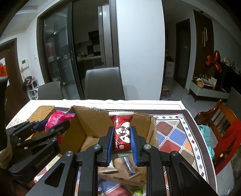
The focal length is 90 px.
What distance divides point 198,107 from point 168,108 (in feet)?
5.822

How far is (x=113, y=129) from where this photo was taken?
110 mm

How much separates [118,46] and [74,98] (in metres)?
1.306

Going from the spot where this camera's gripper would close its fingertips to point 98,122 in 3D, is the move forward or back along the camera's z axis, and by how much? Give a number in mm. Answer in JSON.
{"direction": "forward", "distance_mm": 134}

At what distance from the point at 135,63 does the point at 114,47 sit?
34.4cm

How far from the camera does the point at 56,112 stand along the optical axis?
0.147 m

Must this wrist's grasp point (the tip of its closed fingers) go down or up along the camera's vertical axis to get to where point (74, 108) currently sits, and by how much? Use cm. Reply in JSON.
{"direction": "up", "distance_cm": 2.3}

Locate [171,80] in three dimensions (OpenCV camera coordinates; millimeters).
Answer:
(1743, -822, 2841)

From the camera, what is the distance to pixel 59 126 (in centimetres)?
12.3

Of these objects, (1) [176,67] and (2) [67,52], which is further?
(1) [176,67]

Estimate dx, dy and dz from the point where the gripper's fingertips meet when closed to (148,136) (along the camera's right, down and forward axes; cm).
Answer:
(7.0, 5.0, 10.1)

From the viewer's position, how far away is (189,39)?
1544mm

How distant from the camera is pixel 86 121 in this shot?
28.0 centimetres

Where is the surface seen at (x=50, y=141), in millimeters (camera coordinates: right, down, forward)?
(-84, 44, 79)

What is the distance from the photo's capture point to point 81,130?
29.8 centimetres

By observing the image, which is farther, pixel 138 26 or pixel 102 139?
pixel 138 26

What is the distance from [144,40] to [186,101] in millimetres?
1630

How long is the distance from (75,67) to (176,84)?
8.953 feet

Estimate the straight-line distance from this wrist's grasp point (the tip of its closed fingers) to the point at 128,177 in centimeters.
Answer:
18.7

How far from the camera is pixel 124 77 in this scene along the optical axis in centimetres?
124.3

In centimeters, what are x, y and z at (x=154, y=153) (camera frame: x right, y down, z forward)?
(2.6, 4.0, 6.4)

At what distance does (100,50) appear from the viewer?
3.018m

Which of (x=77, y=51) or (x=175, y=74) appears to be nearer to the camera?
(x=175, y=74)

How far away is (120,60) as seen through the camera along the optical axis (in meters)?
1.111

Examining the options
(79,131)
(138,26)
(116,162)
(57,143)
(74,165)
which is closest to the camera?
(74,165)

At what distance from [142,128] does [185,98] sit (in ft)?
7.216

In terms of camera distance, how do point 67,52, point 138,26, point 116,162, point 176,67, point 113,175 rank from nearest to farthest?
point 113,175 < point 116,162 < point 138,26 < point 67,52 < point 176,67
